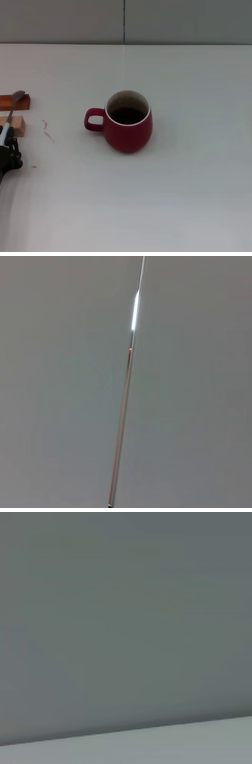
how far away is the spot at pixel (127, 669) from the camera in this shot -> The depth is 45.3 cm.
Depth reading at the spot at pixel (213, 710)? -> That's 46.7 cm.
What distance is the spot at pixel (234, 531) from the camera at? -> 43.8 cm.
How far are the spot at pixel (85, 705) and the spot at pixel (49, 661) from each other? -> roughly 3.6 cm
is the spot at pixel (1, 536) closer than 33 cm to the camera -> no
